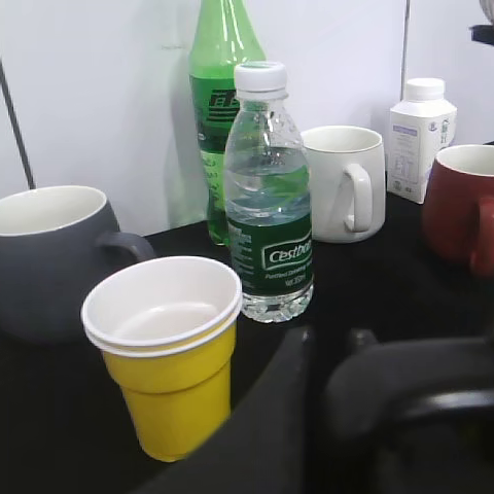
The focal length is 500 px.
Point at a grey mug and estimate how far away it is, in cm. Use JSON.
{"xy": [44, 258], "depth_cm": 31.0}
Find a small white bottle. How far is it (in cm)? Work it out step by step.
Location: (422, 139)
Endpoints: (415, 201), (426, 78)
Apparent size = √((426 - 415)² + (201 - 78)²) = 123 px
True size ≈ 13.2 cm
Depth = focal length · true size / apparent size = 500 · 13.2 / 123 = 53.7 cm
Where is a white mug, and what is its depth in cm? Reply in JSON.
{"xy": [343, 179], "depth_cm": 43.7}
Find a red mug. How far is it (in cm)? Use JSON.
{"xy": [478, 201], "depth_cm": 39.4}
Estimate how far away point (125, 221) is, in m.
0.463
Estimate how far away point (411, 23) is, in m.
0.575
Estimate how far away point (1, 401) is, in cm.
29.1
